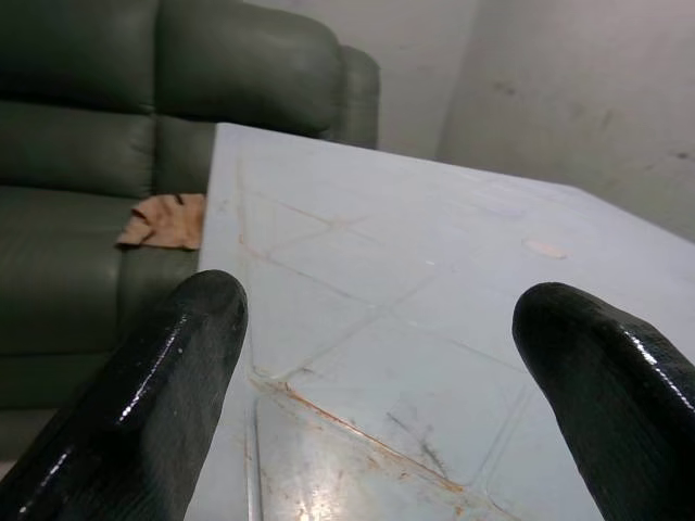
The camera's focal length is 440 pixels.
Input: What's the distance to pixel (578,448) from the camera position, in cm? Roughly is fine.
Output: 8
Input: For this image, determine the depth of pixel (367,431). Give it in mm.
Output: 228
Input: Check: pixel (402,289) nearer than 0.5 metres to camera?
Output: Yes
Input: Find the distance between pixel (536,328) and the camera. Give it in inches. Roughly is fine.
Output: 4
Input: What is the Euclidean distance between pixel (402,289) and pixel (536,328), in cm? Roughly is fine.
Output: 28
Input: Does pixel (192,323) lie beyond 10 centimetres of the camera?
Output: No
